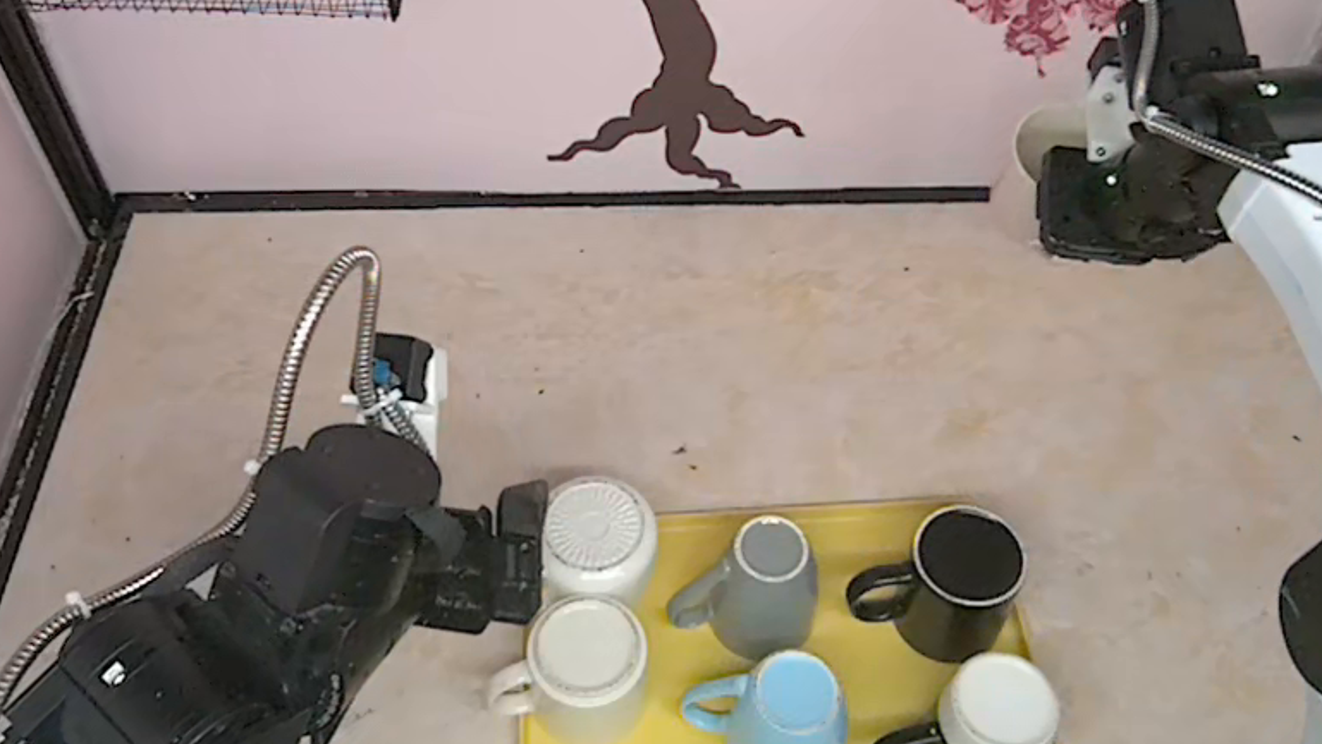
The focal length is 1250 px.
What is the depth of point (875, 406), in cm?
108.6
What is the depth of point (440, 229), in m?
1.262
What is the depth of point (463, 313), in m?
1.147
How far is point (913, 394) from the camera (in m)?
1.087
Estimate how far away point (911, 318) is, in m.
1.148
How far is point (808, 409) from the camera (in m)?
1.085
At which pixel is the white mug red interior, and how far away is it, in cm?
(581, 657), 85.1 cm
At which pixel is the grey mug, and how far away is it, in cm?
(760, 603), 86.8 cm
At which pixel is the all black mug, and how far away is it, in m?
(953, 595), 0.861 m
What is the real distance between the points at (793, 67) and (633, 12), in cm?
16.6
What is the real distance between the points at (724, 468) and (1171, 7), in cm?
50.4
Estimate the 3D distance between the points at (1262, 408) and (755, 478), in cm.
44.7
